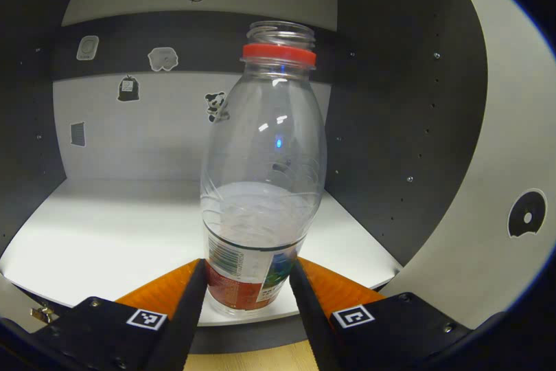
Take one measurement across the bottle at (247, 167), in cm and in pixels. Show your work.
True size ≈ 5.1 cm
Edge pixels: (203, 162), (324, 176)
Size in pixels = sqrt((324 - 203)^2 + (176 - 162)^2) = 122 px
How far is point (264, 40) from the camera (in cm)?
7.4
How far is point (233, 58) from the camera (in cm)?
31.0
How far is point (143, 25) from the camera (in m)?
0.260
